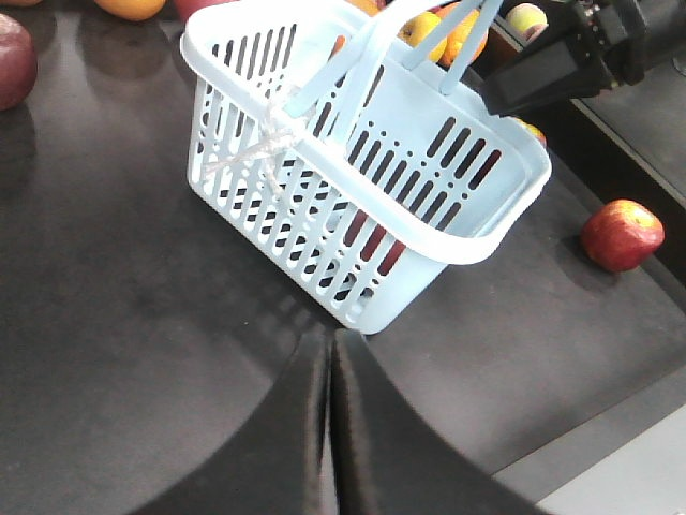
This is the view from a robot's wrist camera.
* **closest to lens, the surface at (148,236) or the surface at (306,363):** the surface at (306,363)
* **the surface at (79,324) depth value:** 368 mm
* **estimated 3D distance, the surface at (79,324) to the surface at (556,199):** 587 mm
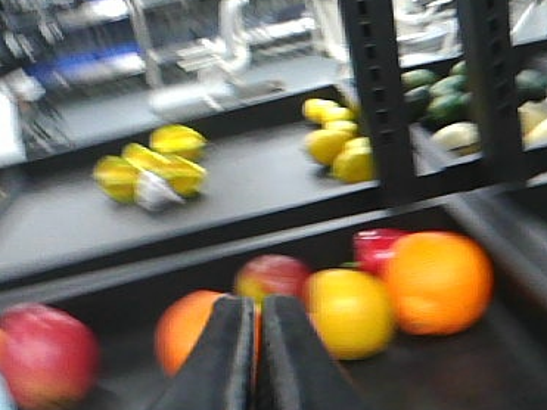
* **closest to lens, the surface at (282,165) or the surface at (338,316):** the surface at (338,316)
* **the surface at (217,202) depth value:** 1200 mm
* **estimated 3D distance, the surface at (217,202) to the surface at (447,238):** 567 mm
